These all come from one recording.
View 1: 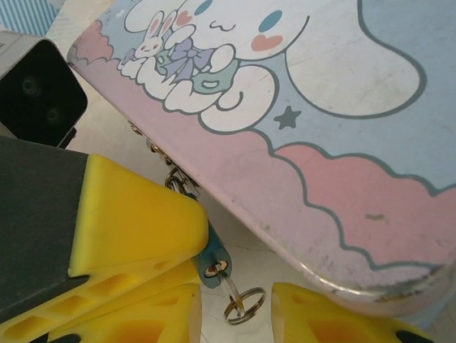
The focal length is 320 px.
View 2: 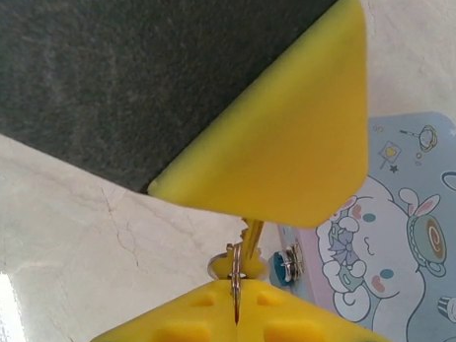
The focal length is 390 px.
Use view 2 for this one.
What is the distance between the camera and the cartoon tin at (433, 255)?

23.3 cm or so.

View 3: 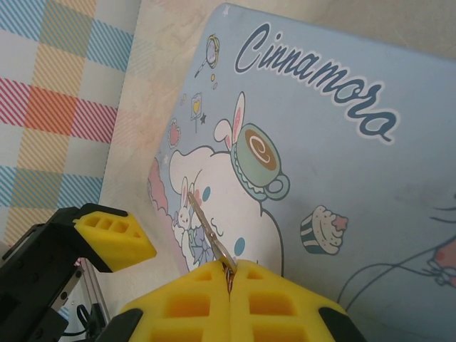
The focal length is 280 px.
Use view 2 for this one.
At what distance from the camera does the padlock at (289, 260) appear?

I'd estimate 26.2 cm.

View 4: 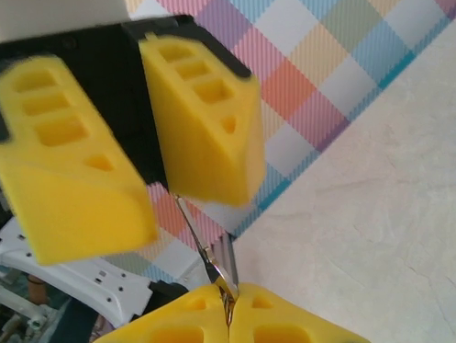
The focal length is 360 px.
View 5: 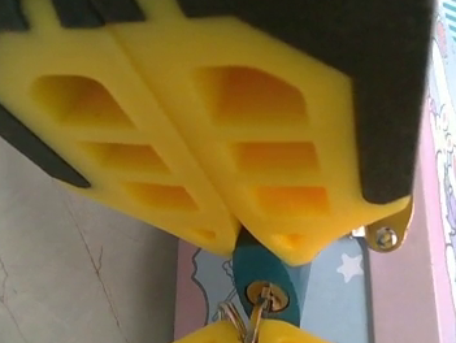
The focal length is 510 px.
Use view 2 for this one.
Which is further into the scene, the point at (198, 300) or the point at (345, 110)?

My answer is the point at (198, 300).

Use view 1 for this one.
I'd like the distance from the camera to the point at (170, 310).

Maybe 7.3 cm.

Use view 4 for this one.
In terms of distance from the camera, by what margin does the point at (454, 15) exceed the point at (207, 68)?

About 58.0 cm further away.

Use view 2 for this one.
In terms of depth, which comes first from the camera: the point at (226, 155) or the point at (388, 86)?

That's the point at (226, 155).

